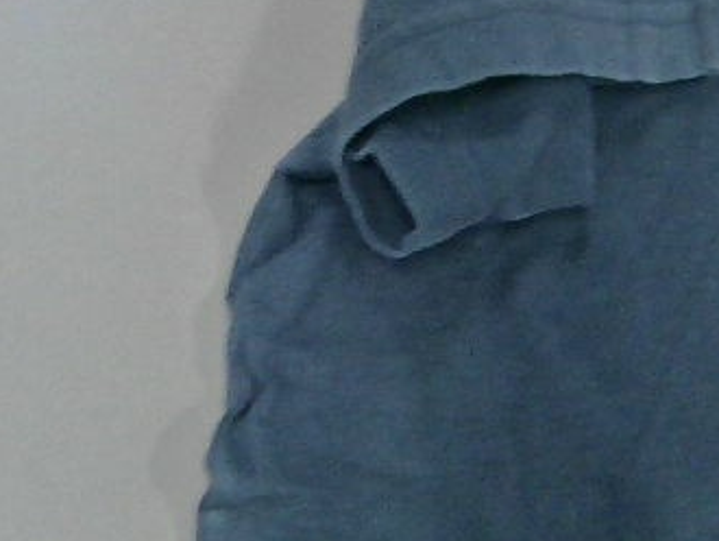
How far is the point at [208, 289] from where the picture was taken in centimetres?
=> 25.7
Pick the farther one: the point at [656, 38] or the point at [31, 203].
=> point at [656, 38]
How far away from the viewer does the point at [288, 389] sit in centimetres?
=> 25.3
What's the range from the camera to the point at [441, 77] in centimetres?
=> 28.2
I want to know how far the point at [456, 238] is from the camera. In centimetres, please.
=> 28.3
Depth reading at the point at [271, 184] in centimetres?
=> 27.2
